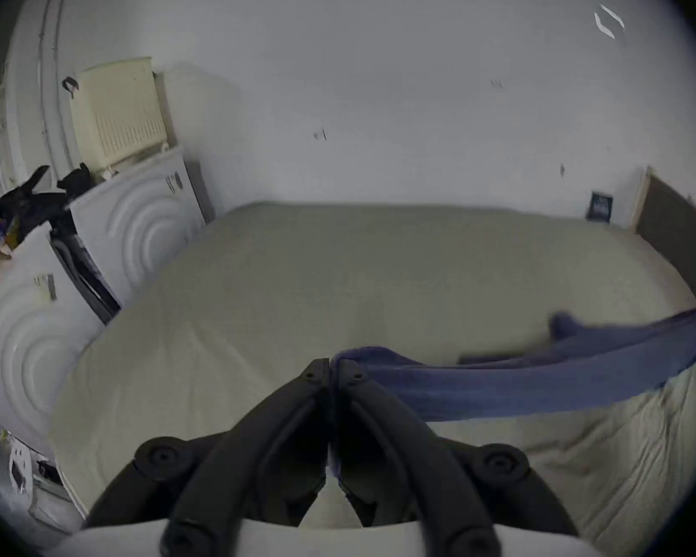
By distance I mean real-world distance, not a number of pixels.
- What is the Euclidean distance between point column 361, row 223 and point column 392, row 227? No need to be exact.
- 10 cm
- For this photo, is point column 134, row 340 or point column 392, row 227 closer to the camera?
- point column 134, row 340
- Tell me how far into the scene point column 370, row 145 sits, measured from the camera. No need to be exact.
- 76 cm
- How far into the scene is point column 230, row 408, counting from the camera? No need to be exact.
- 30 cm
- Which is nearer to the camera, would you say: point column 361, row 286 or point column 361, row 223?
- point column 361, row 286
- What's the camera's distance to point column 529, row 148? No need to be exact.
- 62 cm
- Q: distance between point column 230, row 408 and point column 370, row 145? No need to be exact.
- 85 cm
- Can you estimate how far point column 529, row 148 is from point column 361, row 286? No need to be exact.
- 81 cm
